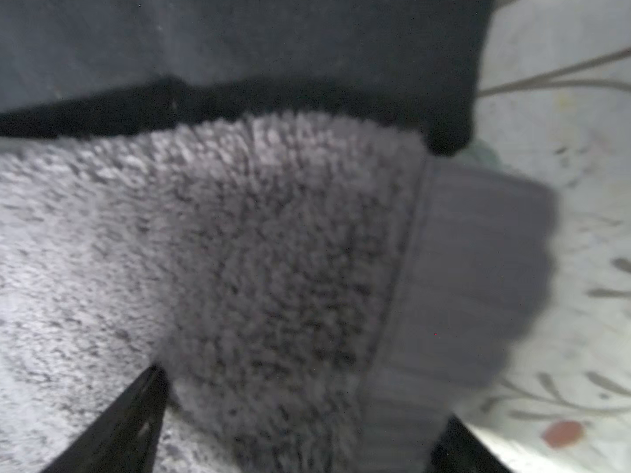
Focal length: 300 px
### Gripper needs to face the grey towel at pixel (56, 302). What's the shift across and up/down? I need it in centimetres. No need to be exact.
left by 8 centimeters and up by 1 centimeter

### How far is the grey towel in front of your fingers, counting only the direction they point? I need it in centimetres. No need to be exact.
approximately 2 centimeters

